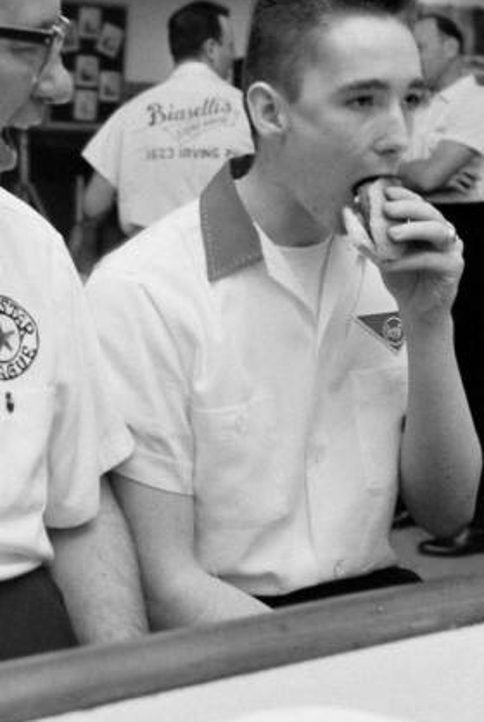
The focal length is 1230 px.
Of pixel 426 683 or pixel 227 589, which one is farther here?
pixel 227 589

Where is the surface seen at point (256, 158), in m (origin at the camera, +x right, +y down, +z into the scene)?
(0.02, -0.30, 1.78)

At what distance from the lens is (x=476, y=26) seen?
7.04 metres

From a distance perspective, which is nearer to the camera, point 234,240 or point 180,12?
point 234,240

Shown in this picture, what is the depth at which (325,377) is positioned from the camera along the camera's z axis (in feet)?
5.75

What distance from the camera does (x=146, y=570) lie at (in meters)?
1.58

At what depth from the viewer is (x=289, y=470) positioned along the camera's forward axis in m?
1.71

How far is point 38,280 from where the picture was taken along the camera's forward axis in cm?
148

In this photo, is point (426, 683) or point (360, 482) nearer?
point (426, 683)

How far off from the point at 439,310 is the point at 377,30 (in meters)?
0.40

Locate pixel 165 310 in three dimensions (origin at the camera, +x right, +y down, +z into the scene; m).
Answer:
(-0.10, -0.07, 1.65)

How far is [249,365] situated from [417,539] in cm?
235

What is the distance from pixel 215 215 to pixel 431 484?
49cm

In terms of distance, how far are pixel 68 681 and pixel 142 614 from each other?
66cm

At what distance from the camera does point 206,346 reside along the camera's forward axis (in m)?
1.66

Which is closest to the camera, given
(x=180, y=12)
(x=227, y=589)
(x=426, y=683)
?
(x=426, y=683)

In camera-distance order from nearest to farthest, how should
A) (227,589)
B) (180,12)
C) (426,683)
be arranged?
1. (426,683)
2. (227,589)
3. (180,12)

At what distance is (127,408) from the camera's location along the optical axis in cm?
163

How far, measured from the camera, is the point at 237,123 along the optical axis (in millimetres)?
4088

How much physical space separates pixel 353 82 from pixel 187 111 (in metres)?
2.47

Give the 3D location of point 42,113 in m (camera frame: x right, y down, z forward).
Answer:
(-0.23, -0.29, 1.43)

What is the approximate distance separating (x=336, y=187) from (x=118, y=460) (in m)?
0.48

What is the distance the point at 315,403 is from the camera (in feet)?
5.73
